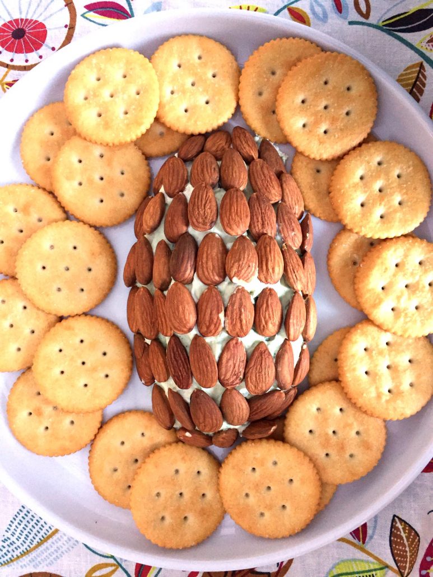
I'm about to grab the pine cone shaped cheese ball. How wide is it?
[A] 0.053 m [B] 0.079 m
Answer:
B
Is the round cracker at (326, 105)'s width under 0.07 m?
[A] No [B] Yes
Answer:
B
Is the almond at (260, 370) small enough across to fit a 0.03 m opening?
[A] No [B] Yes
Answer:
B
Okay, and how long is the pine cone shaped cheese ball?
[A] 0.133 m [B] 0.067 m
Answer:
A
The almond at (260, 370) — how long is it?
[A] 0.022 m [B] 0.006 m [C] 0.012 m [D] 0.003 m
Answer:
A
